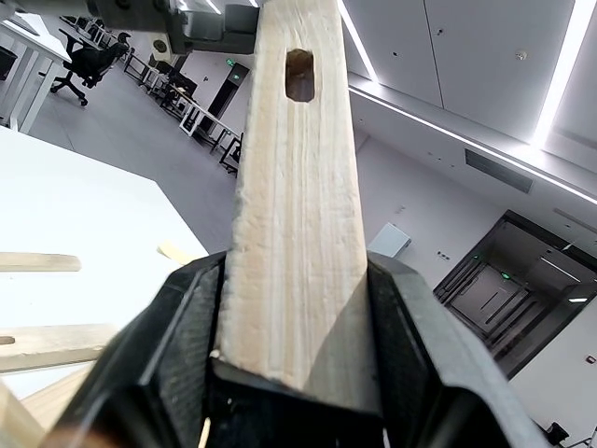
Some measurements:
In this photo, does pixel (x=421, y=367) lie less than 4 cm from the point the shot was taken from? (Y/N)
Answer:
N
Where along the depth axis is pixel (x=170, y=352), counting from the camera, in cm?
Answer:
5.7 cm
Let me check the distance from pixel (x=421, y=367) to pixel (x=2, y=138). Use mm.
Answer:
765 mm
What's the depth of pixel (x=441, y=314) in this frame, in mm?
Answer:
63 mm
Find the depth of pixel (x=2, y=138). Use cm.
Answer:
51.5 cm
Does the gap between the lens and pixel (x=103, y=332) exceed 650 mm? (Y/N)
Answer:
N
